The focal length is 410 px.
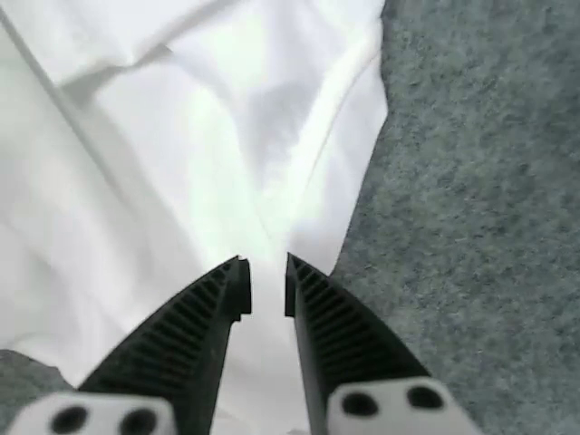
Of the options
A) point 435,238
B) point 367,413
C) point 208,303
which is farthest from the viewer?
point 435,238

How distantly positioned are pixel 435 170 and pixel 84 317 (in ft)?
0.535

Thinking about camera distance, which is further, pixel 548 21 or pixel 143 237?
pixel 143 237

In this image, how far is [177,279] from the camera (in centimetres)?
18.1

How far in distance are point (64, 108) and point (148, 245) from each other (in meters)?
0.063

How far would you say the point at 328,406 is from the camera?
75mm

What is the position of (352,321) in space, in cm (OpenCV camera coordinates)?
(1.7, 2.6, 9.9)

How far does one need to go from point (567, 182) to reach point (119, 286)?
0.617 ft

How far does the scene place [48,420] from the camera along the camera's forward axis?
6.9cm

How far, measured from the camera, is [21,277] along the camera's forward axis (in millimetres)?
178

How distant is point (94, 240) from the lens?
17.3 cm

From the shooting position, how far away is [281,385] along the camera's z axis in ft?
0.629

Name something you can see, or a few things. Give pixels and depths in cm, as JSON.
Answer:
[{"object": "white cloth", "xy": [227, 137], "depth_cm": 15.9}]

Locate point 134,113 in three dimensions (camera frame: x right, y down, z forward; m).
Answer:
(-0.056, -0.037, 0.156)

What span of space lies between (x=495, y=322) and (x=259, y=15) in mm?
160

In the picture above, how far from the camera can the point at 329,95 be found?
152 mm

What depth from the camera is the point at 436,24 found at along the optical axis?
14.0 cm

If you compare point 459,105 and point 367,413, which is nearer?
point 367,413
